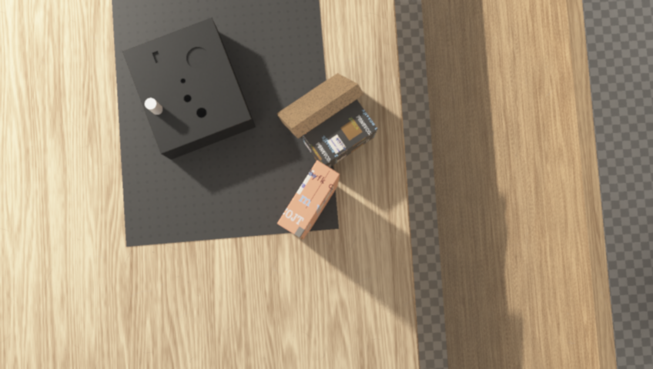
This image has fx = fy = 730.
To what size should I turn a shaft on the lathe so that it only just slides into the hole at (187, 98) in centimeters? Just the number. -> 1.2
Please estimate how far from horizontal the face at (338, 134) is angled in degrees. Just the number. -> 0
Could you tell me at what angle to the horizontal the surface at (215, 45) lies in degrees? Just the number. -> 0
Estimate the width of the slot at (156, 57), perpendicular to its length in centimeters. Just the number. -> 0.9
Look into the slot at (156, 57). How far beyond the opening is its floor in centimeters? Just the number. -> 0.5
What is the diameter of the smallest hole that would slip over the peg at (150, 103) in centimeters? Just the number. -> 1.6
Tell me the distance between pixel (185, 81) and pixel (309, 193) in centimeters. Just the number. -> 29.0
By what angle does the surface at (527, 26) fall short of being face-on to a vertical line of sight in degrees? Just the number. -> 90
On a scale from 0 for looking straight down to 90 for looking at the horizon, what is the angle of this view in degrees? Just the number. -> 5
